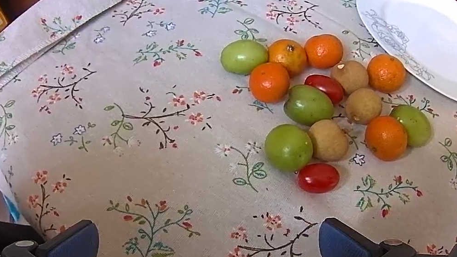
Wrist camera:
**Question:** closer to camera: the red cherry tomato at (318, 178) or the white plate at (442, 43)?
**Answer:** The red cherry tomato

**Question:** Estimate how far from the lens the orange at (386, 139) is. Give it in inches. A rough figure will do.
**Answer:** Approximately 8 inches

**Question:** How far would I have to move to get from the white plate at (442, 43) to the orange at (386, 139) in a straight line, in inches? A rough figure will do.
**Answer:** Approximately 8 inches

